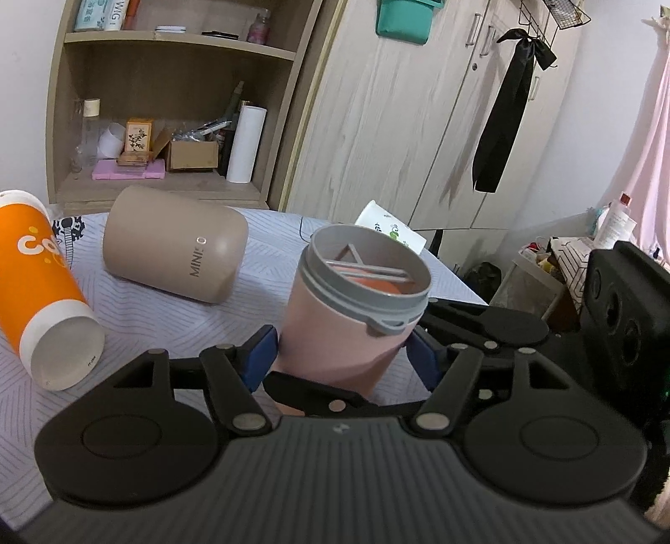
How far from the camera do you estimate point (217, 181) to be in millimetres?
649

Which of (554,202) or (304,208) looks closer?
(304,208)

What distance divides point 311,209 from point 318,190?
0.046m

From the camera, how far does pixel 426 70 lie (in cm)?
59.2

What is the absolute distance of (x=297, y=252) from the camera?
1.113 feet

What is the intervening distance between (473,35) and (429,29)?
17.5cm

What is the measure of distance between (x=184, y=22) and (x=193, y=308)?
29.54 inches

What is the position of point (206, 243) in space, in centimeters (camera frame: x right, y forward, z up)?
(-8.9, 19.6, 1.0)

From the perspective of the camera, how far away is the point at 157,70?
1.895ft

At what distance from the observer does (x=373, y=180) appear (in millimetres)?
709

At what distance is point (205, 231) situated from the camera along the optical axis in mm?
199

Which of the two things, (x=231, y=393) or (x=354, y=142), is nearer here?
(x=231, y=393)

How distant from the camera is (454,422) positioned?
0.058 meters

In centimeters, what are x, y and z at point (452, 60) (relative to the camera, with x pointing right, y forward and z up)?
(27.2, 60.2, 47.7)

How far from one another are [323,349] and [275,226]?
0.249m

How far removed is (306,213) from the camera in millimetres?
672

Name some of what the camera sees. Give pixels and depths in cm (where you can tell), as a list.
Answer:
- beige MINISO cup (174,249): 18.9 cm
- pink cup (344,331): 11.9 cm
- orange cup (40,285)
- cloth-covered table (268,268): 29.2 cm
- wooden shelf (167,83): 61.4 cm

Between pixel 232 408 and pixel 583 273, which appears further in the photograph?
pixel 583 273
